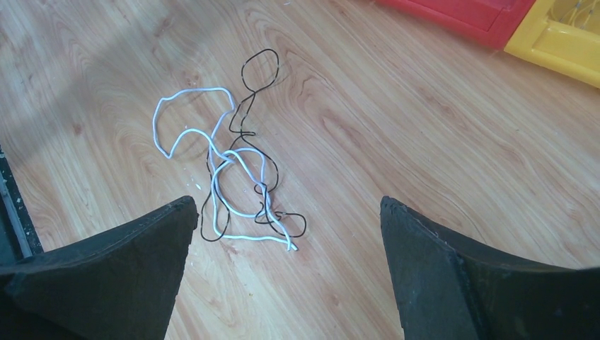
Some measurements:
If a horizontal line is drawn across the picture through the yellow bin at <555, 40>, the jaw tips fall below it.
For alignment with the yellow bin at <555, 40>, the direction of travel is right.
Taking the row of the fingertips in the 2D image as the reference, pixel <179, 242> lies below it.
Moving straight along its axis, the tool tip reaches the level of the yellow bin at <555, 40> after 126 millimetres.
